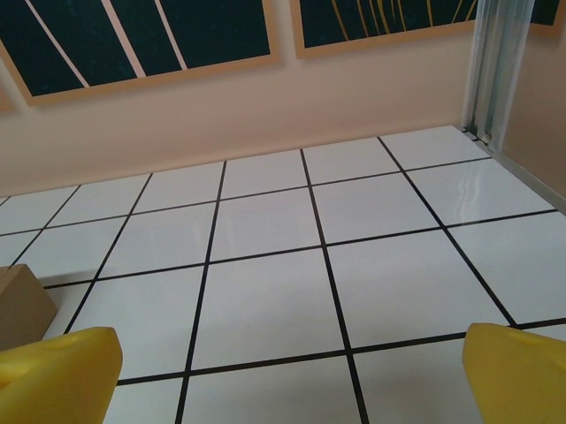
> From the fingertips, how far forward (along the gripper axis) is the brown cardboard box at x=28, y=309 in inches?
4.8
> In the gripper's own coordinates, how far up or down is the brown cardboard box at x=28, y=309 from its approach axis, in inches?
3.9 down
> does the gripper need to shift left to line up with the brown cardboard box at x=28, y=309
yes
